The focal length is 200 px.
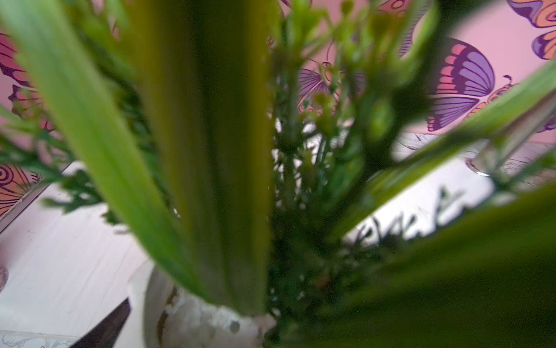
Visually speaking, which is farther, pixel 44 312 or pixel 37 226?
pixel 37 226

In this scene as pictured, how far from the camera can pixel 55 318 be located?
12.2cm

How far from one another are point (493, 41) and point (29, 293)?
67.4cm

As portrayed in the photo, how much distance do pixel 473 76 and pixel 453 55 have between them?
0.07m

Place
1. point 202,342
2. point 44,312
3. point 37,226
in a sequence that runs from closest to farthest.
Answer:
1. point 202,342
2. point 44,312
3. point 37,226

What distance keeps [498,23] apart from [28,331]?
0.68m

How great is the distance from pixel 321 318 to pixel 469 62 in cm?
52.6

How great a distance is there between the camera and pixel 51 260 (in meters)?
0.14

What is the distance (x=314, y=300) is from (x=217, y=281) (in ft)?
0.11

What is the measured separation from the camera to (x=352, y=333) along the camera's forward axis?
2.52 inches

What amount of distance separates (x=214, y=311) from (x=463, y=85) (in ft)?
1.84

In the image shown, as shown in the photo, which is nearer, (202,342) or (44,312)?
(202,342)

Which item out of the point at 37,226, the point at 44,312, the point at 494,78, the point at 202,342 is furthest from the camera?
the point at 494,78

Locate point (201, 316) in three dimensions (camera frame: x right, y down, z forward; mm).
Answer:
(-27, 46, 69)

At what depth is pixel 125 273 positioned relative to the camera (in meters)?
0.14

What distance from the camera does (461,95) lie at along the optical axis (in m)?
0.43

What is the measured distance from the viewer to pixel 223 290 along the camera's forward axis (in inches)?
2.54

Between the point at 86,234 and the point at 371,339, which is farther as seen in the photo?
the point at 86,234

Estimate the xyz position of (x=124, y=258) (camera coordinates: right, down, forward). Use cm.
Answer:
(-11.9, 6.1, 15.0)

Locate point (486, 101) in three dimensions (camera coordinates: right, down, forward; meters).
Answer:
(0.426, -0.141, 0.436)

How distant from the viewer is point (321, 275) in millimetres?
69

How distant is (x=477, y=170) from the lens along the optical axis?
0.858 ft

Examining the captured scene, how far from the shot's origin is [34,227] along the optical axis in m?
0.16
